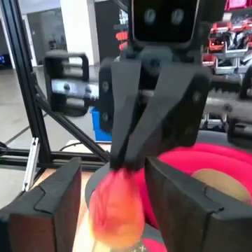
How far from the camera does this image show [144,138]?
11.2 centimetres

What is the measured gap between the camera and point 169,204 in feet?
0.269

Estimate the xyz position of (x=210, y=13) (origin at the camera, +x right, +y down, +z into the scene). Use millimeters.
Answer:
(55, -75, 159)

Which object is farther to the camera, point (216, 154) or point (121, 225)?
point (216, 154)

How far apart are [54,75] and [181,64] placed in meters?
0.104

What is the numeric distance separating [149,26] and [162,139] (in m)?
0.087

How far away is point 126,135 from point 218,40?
2.085m

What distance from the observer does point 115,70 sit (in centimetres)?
15.0

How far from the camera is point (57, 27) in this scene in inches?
192.18

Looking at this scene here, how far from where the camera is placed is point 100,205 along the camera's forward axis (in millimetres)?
101

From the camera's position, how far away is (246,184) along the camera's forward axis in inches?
11.31

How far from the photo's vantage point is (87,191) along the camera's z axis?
0.221 m

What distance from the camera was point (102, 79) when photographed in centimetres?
15.9

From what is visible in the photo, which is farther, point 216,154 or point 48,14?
point 48,14

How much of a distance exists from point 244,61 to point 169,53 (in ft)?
6.561

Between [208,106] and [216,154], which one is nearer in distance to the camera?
[208,106]

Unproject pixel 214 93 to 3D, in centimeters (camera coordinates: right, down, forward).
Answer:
(5.8, -2.2, 16.2)
